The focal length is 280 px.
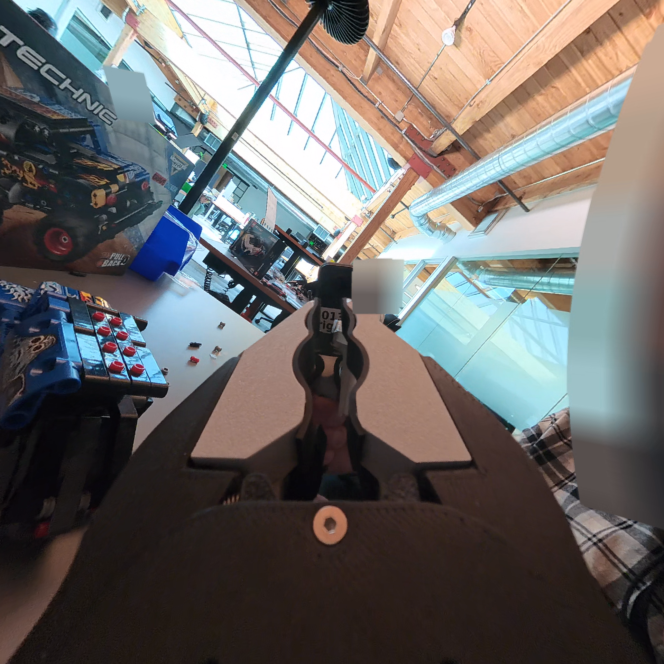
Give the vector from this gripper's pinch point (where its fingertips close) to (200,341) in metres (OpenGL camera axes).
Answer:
(-0.187, -0.029, -0.244)

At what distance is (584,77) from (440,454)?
3634 mm

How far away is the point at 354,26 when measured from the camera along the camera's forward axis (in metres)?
1.275

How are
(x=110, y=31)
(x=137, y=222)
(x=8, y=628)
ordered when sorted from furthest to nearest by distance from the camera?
(x=110, y=31) > (x=137, y=222) > (x=8, y=628)

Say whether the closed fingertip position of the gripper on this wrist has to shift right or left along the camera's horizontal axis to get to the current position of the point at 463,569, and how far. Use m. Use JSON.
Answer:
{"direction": "right", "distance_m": 0.021}

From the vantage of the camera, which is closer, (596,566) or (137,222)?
(596,566)

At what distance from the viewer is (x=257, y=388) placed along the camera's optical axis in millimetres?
82

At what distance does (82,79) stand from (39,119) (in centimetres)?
4.6

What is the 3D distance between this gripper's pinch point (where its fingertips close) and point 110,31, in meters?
7.958

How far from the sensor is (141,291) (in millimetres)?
403

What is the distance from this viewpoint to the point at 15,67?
0.186 metres

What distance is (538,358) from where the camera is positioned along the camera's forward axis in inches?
85.22

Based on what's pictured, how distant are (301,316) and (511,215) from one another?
14.423 ft

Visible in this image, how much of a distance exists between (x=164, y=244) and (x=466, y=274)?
418.2cm

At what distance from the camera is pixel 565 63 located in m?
2.256

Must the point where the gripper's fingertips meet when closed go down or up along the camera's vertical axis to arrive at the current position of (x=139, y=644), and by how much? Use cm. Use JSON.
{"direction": "down", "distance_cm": 5.7}

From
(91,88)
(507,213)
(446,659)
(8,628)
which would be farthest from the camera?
(507,213)

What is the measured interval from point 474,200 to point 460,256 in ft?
2.957

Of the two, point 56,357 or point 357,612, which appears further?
point 56,357

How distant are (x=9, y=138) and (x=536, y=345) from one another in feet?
9.178

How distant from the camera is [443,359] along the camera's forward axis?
10.154 ft

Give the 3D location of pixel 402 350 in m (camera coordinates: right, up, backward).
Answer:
(0.025, -0.006, -0.098)

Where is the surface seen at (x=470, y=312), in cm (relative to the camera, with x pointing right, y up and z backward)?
(160.4, 22.3, -323.5)

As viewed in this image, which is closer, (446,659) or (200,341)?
(446,659)

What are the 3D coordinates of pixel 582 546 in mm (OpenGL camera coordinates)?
(234, -200, -260)

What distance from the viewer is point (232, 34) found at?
4.509m

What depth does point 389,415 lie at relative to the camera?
0.243ft
